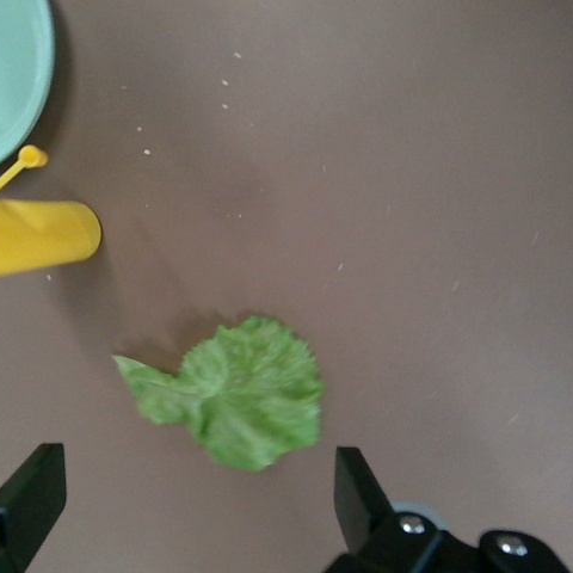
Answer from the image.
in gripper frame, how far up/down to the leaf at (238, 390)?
down: 0.041 meters
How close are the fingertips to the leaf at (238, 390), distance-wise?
approx 0.194 meters
